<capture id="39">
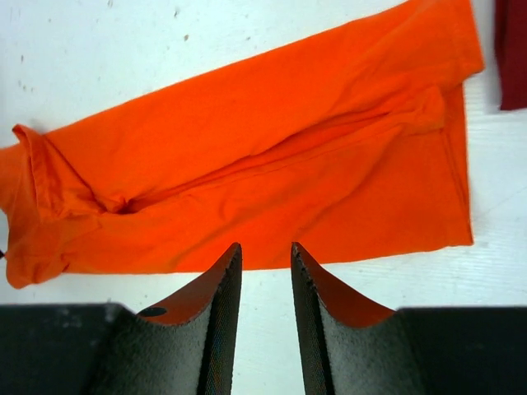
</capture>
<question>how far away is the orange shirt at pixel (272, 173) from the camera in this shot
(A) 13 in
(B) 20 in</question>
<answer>(A)</answer>
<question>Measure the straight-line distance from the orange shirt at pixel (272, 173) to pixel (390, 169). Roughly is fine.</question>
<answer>4 in</answer>
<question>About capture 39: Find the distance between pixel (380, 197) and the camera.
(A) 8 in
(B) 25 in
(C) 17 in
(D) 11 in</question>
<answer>(D)</answer>
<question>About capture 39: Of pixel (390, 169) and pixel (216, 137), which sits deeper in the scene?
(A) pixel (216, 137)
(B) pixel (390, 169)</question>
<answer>(A)</answer>
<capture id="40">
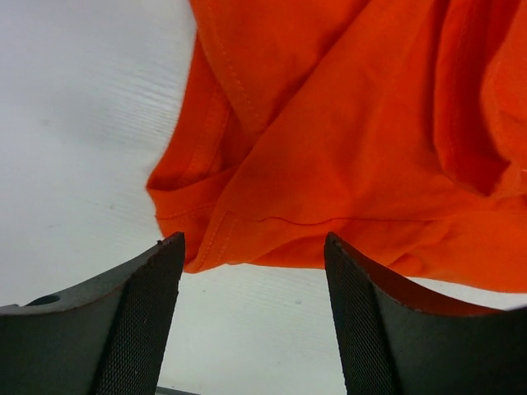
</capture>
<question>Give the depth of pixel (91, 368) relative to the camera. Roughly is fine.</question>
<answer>3 in</answer>
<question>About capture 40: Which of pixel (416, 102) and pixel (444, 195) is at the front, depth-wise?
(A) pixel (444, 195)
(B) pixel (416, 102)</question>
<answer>(B)</answer>
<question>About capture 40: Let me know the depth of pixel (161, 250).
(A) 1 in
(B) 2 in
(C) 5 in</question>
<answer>(C)</answer>
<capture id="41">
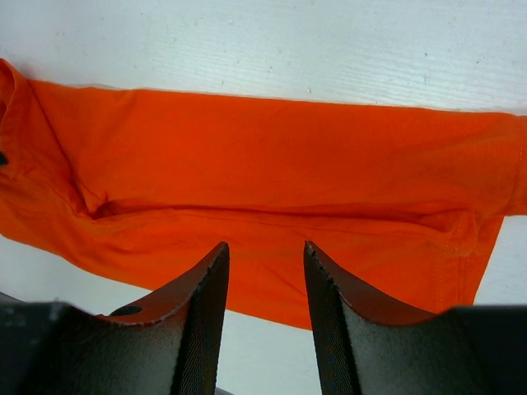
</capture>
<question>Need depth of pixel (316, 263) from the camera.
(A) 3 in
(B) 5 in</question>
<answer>(B)</answer>
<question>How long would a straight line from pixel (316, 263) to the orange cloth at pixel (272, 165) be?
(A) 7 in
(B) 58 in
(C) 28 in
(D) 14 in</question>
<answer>(A)</answer>
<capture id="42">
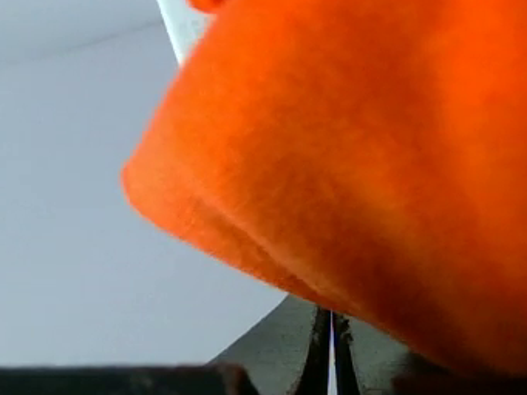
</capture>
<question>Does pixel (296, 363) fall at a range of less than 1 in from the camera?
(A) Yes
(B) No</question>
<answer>(B)</answer>
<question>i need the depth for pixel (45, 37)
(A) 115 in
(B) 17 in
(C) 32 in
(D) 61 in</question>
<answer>(C)</answer>
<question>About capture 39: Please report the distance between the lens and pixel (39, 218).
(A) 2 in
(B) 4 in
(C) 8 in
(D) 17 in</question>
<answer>(D)</answer>
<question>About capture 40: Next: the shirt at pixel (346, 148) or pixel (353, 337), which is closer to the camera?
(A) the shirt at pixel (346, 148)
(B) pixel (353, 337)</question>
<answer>(B)</answer>
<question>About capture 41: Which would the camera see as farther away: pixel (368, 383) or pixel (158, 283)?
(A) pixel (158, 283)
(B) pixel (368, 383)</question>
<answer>(A)</answer>
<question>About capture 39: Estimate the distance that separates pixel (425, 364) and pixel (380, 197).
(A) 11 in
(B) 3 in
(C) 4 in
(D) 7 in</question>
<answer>(A)</answer>
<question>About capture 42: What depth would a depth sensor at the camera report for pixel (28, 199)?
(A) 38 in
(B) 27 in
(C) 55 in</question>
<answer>(A)</answer>
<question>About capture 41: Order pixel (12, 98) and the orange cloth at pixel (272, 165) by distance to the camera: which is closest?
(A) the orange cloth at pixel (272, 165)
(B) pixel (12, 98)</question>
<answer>(A)</answer>
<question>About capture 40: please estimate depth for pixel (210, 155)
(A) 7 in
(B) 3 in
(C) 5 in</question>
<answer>(A)</answer>
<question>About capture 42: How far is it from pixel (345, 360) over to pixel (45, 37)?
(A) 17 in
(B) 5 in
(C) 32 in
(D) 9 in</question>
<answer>(C)</answer>
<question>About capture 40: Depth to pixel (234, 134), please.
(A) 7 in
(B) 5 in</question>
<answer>(A)</answer>
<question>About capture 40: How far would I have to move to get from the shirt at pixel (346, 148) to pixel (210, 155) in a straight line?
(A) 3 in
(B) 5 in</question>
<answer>(A)</answer>
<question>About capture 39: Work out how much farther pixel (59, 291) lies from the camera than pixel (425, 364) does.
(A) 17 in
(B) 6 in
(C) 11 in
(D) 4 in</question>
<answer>(A)</answer>
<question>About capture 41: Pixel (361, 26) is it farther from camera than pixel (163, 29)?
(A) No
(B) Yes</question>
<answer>(A)</answer>
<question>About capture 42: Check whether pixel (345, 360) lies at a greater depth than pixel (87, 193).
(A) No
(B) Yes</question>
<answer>(A)</answer>
